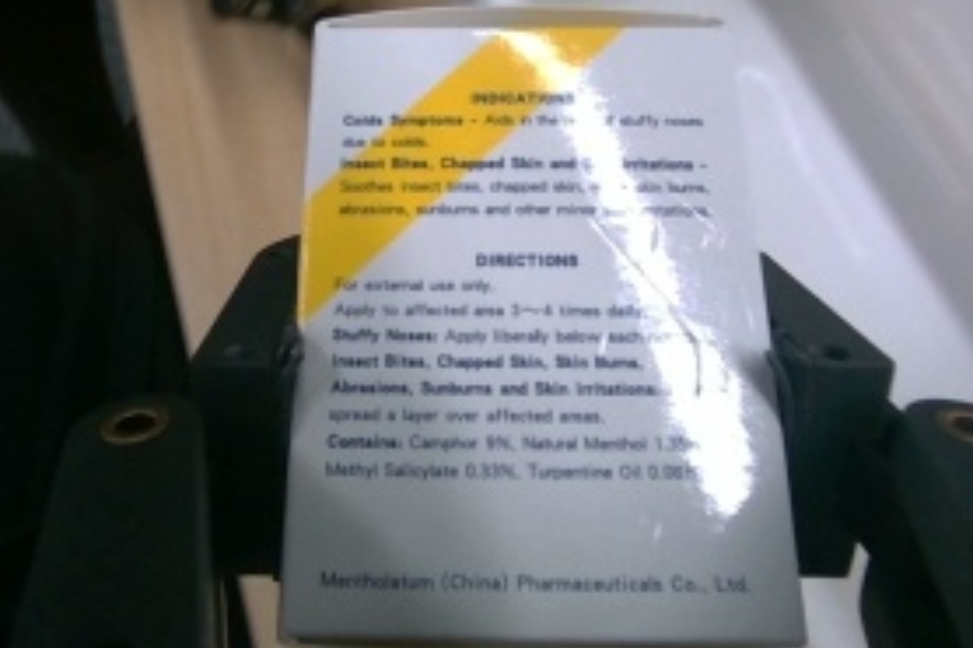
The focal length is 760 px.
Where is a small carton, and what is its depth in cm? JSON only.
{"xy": [537, 474], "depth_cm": 7.4}
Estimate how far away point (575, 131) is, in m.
0.085
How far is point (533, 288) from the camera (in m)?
0.080
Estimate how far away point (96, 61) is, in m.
0.464
